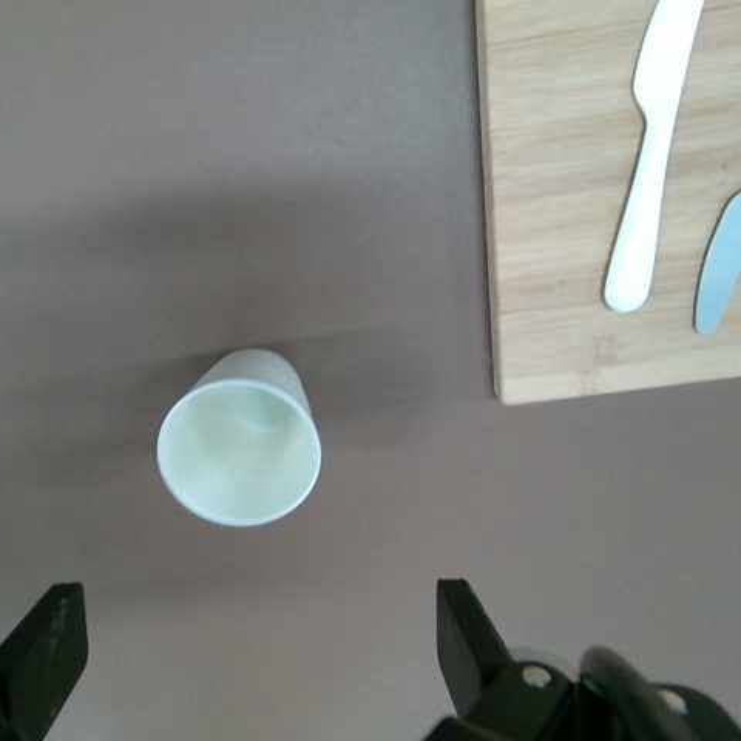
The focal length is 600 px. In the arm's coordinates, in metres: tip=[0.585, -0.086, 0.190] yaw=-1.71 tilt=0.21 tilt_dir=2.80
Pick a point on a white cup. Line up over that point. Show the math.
White cup: pixel (240, 440)
Going straight down, the gripper lands at: (290, 378)
Gap right in the image ≈ -0.030 m
Gap up in the image ≈ -0.039 m
Image right, in the arm's axes = (cos(yaw), sin(yaw)) = (cos(-1.71), sin(-1.71)) = (-0.139, -0.990)
Image up, in the arm's axes = (-sin(yaw), cos(yaw)) = (0.990, -0.139)
Move = gap right × image right + gap up × image up = -0.030 × (-0.139, -0.990) + (-0.039) × (0.990, -0.139) = (-0.034, 0.035) m
Target = tip + move = (0.585, -0.086) + (-0.034, 0.035) = (0.551, -0.051) m
Distance to move = √((-0.034)² + 0.035²) = 0.049 m
Lined up before moving (within 0.02 m)? 0.049 ≥ 0.02, so no
